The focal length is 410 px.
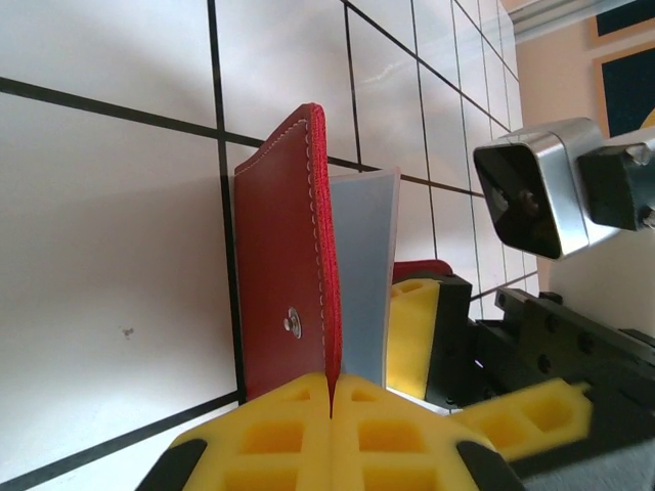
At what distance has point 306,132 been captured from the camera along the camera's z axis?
9.5 cm

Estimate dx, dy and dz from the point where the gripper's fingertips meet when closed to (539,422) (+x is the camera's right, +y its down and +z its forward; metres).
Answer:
(0.050, 0.008, 0.003)

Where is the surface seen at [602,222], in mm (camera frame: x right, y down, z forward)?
(84, -8, 122)

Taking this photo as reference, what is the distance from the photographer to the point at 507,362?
0.167 m

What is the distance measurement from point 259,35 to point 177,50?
1.87 inches

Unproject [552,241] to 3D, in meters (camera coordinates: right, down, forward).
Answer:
(0.072, -0.002, 0.128)

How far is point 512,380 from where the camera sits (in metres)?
0.163

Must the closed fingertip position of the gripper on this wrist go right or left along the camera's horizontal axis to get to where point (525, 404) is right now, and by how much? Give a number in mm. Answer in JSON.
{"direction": "right", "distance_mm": 48}

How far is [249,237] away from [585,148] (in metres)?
0.109

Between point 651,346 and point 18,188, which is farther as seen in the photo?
point 651,346

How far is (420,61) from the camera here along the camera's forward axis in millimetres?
323

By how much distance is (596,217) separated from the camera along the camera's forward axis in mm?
122

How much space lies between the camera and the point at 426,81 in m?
0.329

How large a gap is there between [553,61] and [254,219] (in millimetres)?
728

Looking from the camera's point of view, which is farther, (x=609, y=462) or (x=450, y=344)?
(x=450, y=344)

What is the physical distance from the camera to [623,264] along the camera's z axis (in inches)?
5.30

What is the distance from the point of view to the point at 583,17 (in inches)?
24.81

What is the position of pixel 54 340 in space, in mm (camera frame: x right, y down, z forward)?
(-72, 25, 107)

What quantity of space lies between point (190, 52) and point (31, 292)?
0.324ft

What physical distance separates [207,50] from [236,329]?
10.8 cm

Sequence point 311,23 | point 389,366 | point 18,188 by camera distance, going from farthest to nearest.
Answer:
point 311,23 → point 389,366 → point 18,188

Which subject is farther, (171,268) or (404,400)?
(171,268)

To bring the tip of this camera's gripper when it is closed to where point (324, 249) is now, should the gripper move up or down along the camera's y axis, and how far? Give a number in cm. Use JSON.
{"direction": "up", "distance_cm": 3.4}

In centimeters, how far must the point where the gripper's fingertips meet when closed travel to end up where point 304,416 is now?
2.3

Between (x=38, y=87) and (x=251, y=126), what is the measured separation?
0.078m

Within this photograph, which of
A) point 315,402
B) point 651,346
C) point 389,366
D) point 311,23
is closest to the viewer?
point 315,402

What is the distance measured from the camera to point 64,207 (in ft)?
0.366
